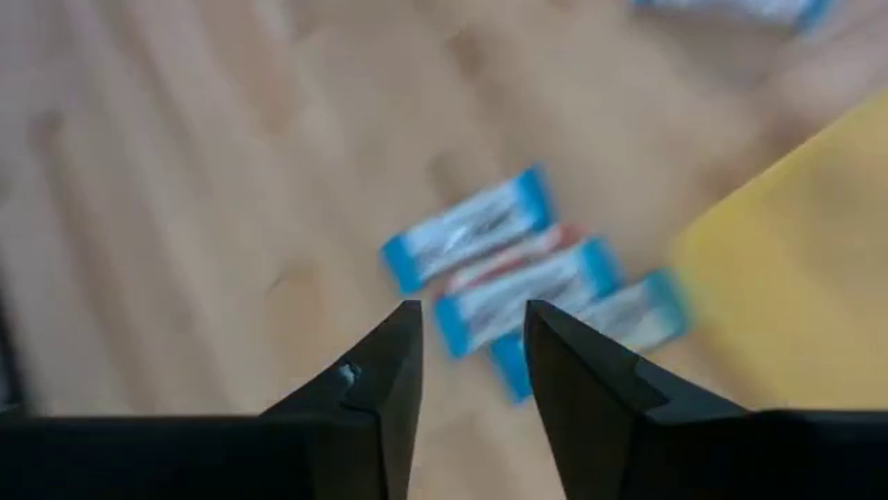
the yellow tray at pixel (781, 254) horizontal side vs hand	right
the yellow tray at pixel (781, 254) ahead of fingertips along the gripper's axis	109 millimetres
